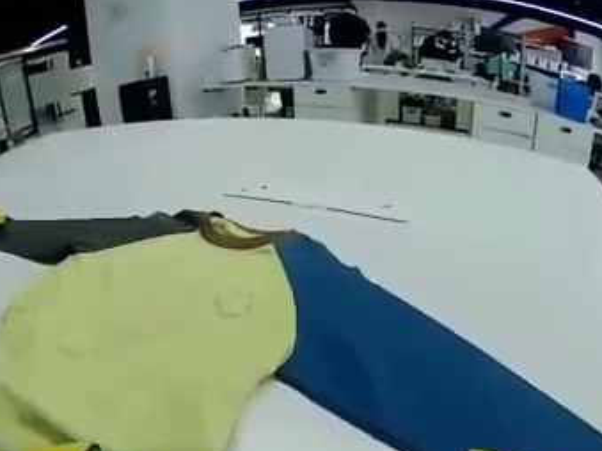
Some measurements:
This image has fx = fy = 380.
Which of the two, the blue sleeve at (x=443, y=395) or the white bench at (x=487, y=267), is further from the camera? Format: JSON
=> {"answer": "white bench"}
I'd like the distance from the camera to the garment at (x=153, y=345). Measure in inches. Format: JSON
=> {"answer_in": 11.2}
So how far away from us is the surface at (x=95, y=80) in this picture (inches)? Format: JSON
=> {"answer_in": 113.1}
Checking: how far is the blue sleeve at (x=443, y=395) from the collar at (x=235, y=233) (inches)? Format: JSON
=> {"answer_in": 11.9}
is the surface at (x=448, y=112) closer than 120 inches to the camera
Format: JSON
=> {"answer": false}
From where the camera sits, does the collar at (x=235, y=233) lie nearer than the surface at (x=380, y=174)? Format: JSON
=> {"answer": true}
From this vantage point, how far off is the surface at (x=556, y=409) (inches)? Format: JSON
=> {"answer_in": 8.2}
how far away is the surface at (x=222, y=11) from the camera in this shot
Measure in inches. Format: JSON
=> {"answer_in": 117.6}
